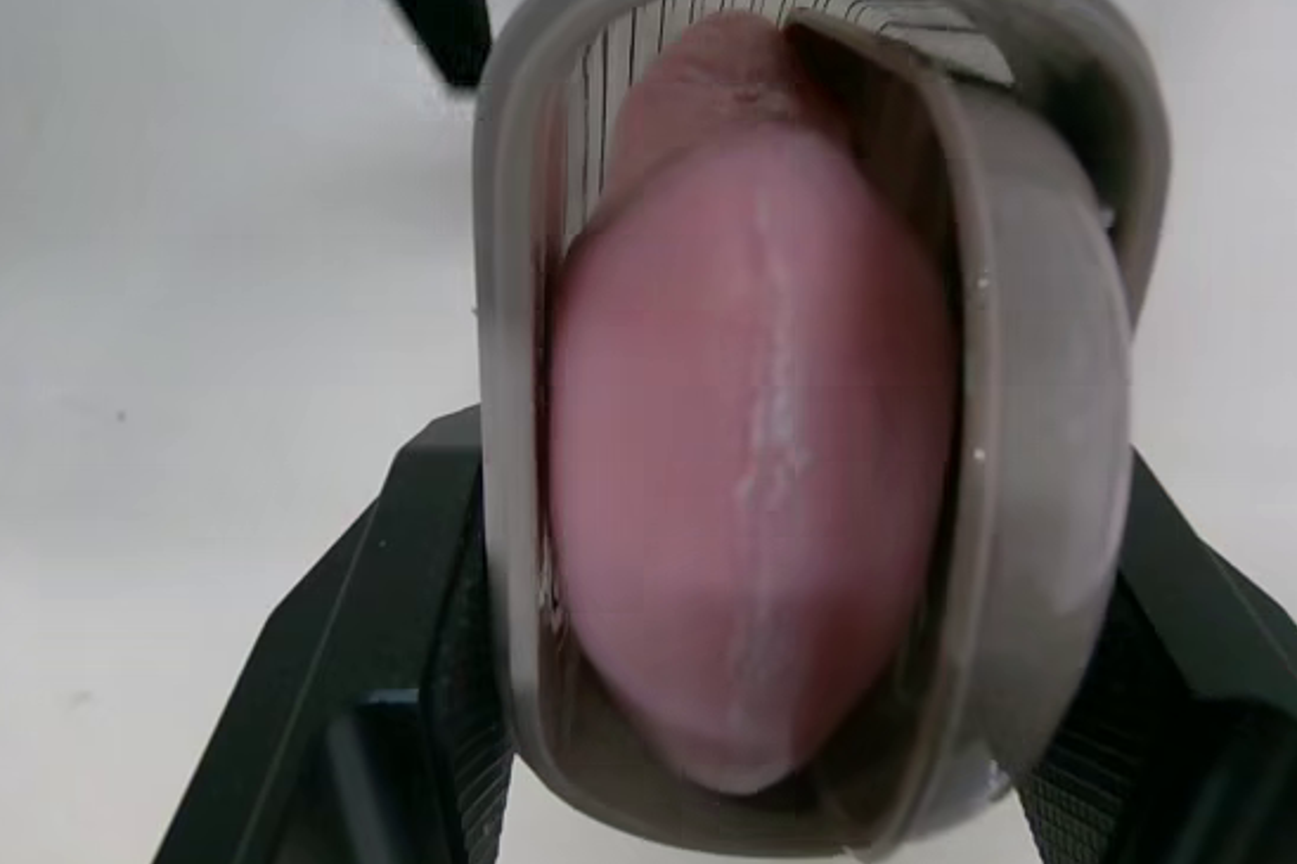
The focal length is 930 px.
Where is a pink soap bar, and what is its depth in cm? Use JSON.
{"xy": [753, 467], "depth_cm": 5.5}
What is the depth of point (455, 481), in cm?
6.8
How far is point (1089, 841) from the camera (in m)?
0.064
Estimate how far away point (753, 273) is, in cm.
5.5
